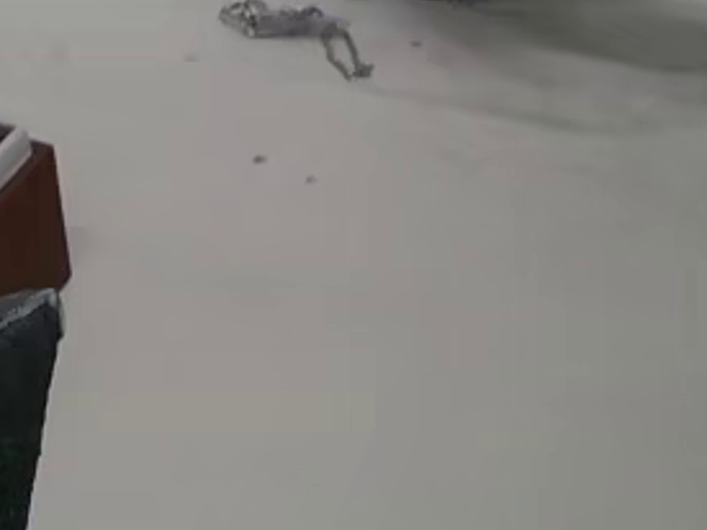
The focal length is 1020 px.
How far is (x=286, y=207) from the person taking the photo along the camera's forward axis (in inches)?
13.37

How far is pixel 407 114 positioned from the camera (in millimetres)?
382

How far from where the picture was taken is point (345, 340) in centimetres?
29.6

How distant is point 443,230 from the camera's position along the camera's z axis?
0.336 m

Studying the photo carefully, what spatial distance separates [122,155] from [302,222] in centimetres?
7.2

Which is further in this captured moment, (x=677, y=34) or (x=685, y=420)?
(x=677, y=34)

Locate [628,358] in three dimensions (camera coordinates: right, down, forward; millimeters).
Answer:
(79, 27, 298)

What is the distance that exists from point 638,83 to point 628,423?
17.6cm

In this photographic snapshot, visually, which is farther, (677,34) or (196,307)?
(677,34)

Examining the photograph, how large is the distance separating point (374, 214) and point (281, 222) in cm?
3.1

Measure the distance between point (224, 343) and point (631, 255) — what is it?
0.135 metres

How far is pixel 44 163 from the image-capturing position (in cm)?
27.5

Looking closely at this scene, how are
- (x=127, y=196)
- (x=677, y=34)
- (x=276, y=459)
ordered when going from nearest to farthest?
(x=276, y=459), (x=127, y=196), (x=677, y=34)

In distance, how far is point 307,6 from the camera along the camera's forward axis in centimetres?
41.9

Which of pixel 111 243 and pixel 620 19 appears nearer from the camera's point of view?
pixel 111 243

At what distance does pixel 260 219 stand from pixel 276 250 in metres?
0.016

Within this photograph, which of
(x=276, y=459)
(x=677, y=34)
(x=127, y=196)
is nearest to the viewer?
(x=276, y=459)

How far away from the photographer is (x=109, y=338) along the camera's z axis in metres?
0.293

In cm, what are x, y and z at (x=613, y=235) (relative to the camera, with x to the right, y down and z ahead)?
(8.5, -1.0, 33.9)

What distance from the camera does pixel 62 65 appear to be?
39.5 centimetres

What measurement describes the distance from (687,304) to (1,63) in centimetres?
26.9

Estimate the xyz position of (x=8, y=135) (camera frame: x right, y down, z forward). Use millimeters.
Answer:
(-92, -34, 266)

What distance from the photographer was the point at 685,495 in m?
0.265
